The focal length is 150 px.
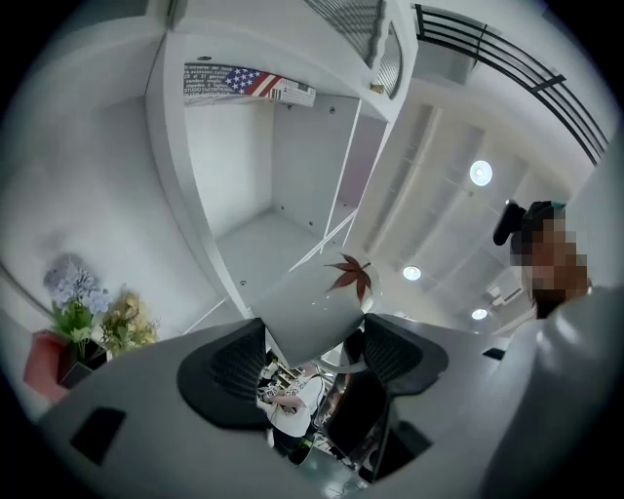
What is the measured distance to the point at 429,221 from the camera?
4.094 m

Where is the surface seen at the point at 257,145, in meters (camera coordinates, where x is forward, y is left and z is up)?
(0.362, 0.163, 0.290)

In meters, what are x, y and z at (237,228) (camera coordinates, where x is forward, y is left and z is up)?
(0.461, 0.259, 0.058)

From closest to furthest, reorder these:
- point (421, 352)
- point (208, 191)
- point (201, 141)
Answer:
point (421, 352) → point (201, 141) → point (208, 191)

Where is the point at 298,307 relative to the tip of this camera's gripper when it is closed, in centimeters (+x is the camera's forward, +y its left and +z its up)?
(-3.0, 1.7, 1.8)

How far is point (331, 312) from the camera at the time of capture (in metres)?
0.080

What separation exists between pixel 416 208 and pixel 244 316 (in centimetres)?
541.3

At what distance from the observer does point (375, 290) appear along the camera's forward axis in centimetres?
9.6

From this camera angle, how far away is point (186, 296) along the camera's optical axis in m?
0.388

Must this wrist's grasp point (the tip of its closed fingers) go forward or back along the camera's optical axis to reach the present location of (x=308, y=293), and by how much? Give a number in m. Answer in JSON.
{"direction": "back", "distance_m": 0.027}

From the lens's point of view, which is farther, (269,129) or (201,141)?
(269,129)

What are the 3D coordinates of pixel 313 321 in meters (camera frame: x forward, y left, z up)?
(0.078, 0.000, -0.043)

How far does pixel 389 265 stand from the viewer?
579.1 centimetres

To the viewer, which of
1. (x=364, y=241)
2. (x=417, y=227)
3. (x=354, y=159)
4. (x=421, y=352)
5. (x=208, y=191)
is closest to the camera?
(x=421, y=352)

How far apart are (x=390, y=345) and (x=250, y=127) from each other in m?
0.488

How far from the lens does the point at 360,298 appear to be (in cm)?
8.8

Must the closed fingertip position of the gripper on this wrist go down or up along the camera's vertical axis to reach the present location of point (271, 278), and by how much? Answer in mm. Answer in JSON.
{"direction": "down", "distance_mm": 28}

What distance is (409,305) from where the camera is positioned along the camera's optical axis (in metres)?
5.291

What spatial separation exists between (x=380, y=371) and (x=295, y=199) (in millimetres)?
471

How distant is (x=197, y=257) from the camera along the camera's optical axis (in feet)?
1.043

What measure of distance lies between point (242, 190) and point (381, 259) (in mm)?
6378

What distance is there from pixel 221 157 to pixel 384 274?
6799mm

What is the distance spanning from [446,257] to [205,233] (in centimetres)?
627.2

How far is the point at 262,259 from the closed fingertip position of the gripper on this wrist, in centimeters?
31.8

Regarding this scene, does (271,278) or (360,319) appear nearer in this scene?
(360,319)

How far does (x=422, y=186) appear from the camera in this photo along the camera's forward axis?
375.6 centimetres

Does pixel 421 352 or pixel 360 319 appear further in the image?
pixel 360 319
